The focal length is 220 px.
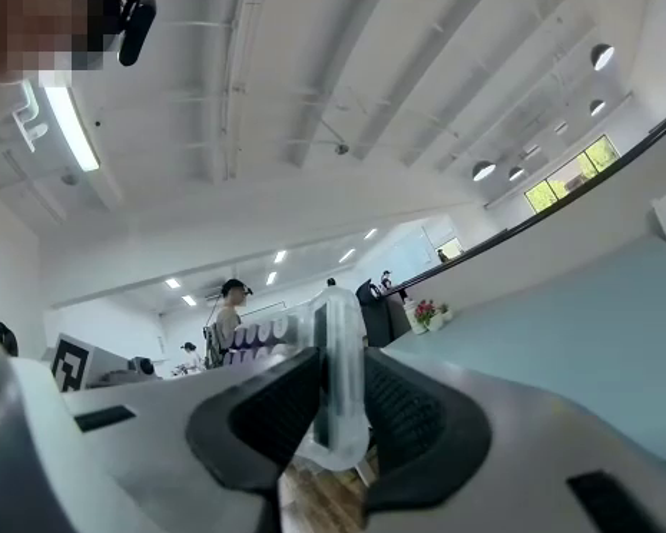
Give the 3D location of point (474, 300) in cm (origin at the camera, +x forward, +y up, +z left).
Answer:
(94.9, -18.3, -69.5)

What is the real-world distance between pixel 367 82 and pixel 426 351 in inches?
131.14

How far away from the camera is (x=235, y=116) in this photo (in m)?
1.91

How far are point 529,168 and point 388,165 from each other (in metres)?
4.13

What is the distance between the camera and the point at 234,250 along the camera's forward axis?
2.64 m

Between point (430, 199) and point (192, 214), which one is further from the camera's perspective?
point (430, 199)

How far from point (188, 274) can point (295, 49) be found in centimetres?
290.0

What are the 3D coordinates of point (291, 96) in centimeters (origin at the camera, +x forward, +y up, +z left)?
(217.9, 208.9, 55.0)

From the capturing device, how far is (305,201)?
3236mm

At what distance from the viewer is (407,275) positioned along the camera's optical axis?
530.3 centimetres

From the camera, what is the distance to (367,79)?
7.642 feet

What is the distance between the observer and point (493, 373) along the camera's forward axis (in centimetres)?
42.0

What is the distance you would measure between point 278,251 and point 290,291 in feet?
11.90

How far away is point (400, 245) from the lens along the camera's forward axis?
5.55 metres

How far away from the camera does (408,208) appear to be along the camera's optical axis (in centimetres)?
415.9

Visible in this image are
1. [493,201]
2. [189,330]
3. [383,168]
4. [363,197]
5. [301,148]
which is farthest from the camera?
[189,330]

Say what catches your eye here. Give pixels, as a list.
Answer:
- table (630, 353)
- calculator (337, 383)

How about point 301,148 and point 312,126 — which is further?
point 301,148
